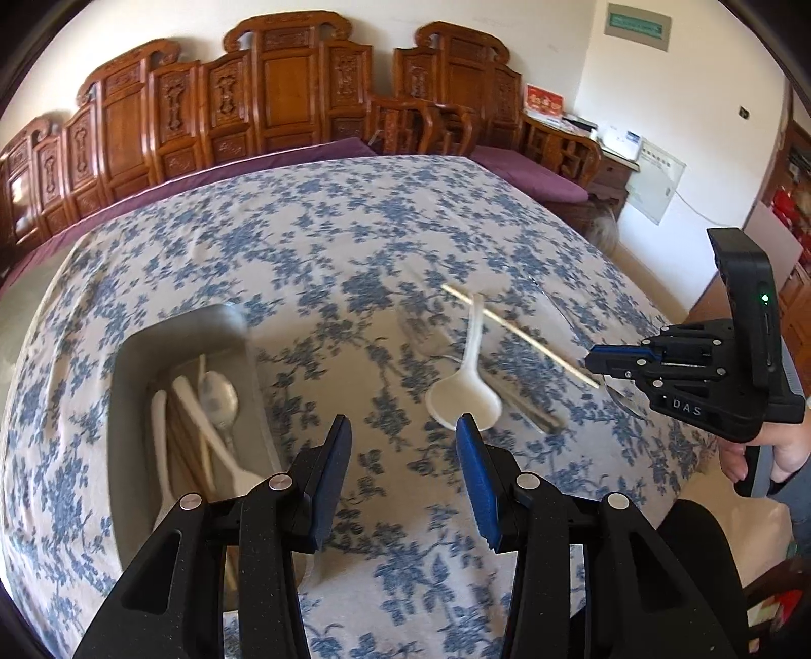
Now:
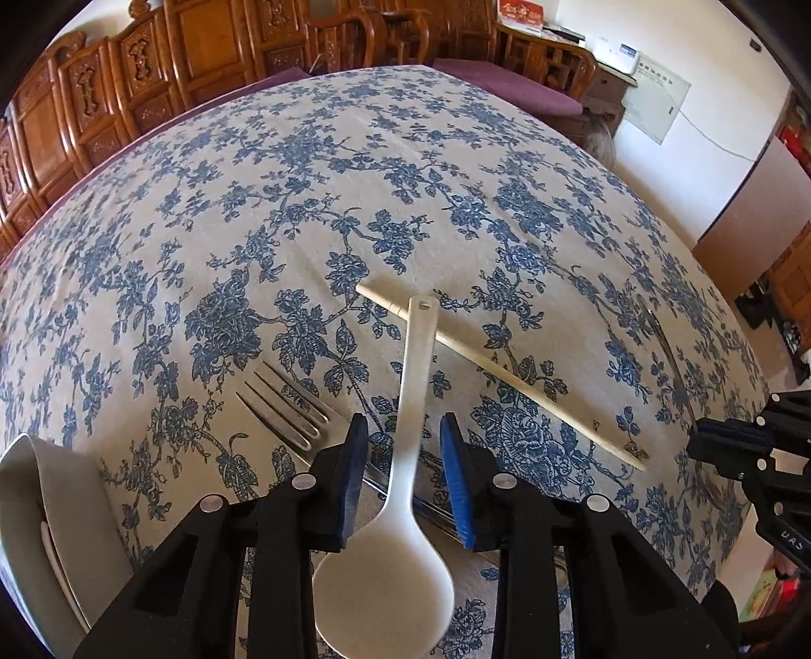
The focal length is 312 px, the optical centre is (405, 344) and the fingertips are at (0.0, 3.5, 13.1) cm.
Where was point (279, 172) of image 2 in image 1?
[385, 222]
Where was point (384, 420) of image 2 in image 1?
[459, 338]
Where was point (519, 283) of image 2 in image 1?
[522, 296]
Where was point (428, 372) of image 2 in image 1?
[480, 319]
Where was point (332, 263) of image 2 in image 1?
[427, 274]
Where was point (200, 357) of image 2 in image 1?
[355, 302]
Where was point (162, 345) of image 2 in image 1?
[323, 295]
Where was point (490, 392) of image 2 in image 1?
[508, 335]
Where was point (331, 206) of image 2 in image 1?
[422, 247]
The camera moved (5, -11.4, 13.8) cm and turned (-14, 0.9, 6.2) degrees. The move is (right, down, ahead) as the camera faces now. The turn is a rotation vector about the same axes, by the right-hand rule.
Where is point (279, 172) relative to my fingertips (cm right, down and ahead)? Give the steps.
Same point in image 1: (385, 222)
Lens distortion: too large to triangulate
Estimated depth: about 22.1 cm
Right of the camera: about -10.7 cm
Down from the camera: about -14.7 cm
Offset = (right, down, depth) - fingertips = (-10.7, -14.7, 22.1) - (0.0, 3.5, 13.1) = (-10.7, -18.2, 9.0) cm
Is that point where the fingertips would close? no
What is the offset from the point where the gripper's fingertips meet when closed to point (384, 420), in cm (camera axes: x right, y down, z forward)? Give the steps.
Same point in image 1: (459, 338)
Lens distortion: small
Corrected for the turn = (459, 338) rotated by (14, -0.9, -6.2) degrees = (451, 254)
Disparity in y = 254 - 420 = -166 px
Pixels from centre = 254 - 344 = -90 px
Depth = (focal length * move down - pixels from centre * move ahead) / disparity = (312 * (-11.4) - (-90) * 13.8) / (-166) = (-3556.8 - (-1242)) / (-166) = -2314.8 / (-166) = 13.9 cm
Right of the camera = (x - centre x) * depth / focal length = (384 - 405) * 13.9 / 312 = -0.9 cm
Down from the camera = (y - centre y) * depth / focal length = (420 - 344) * 13.9 / 312 = 3.4 cm
Offset = (right, down, depth) - fingertips = (-0.9, 3.4, 13.9) - (0.0, 3.5, 13.1) = (-0.9, -0.1, 0.8) cm
Is that point where the fingertips would close? maybe
